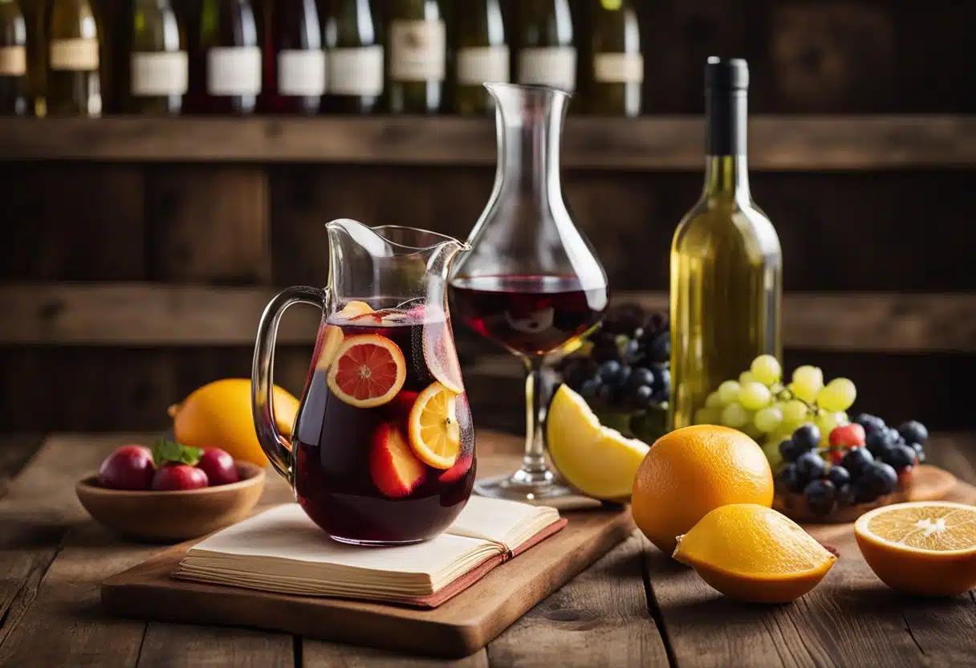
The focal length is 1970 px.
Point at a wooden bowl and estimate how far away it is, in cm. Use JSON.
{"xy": [172, 507], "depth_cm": 137.1}
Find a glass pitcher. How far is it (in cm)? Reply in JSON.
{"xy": [374, 393], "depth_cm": 125.6}
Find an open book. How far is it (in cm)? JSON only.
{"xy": [367, 569], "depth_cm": 122.0}
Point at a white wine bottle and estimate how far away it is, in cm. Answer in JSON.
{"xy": [721, 258], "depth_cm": 154.8}
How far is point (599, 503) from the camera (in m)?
1.457
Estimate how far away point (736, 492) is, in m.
1.335
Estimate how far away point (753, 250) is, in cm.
154.8
